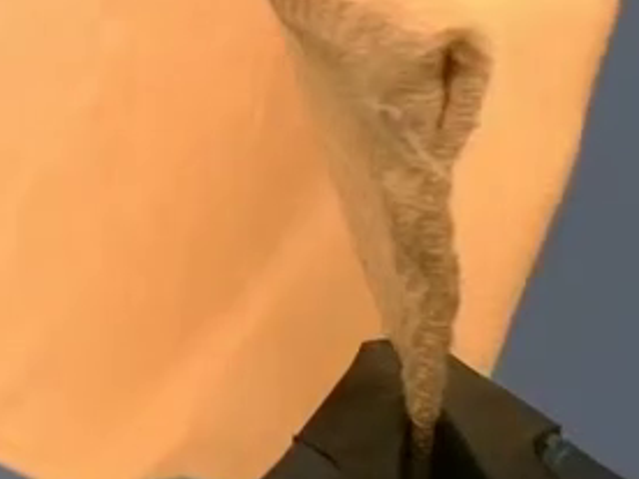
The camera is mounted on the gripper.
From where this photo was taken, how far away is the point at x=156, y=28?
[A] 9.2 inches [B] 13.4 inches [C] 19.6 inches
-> C
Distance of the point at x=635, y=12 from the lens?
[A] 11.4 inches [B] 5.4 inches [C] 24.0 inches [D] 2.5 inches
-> C
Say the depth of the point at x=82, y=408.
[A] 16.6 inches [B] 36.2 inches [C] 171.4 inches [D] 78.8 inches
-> A
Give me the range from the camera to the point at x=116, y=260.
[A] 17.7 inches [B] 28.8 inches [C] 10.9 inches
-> A
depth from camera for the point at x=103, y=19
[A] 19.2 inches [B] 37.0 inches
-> A
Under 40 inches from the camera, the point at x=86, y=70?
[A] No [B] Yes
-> B
